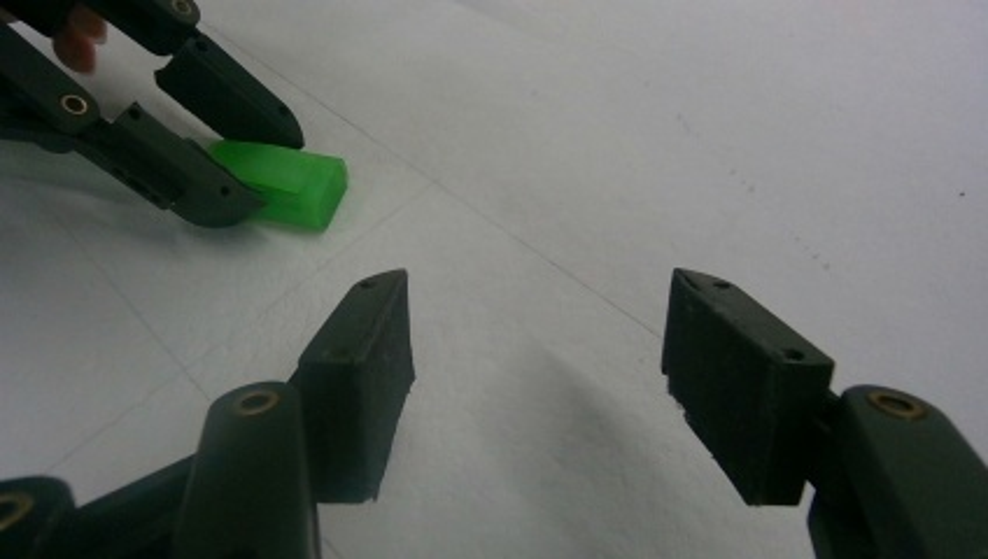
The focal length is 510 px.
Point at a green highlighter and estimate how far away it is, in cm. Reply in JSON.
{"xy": [297, 180], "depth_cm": 15.2}
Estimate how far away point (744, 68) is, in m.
0.212
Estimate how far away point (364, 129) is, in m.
0.186
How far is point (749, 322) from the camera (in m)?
0.074
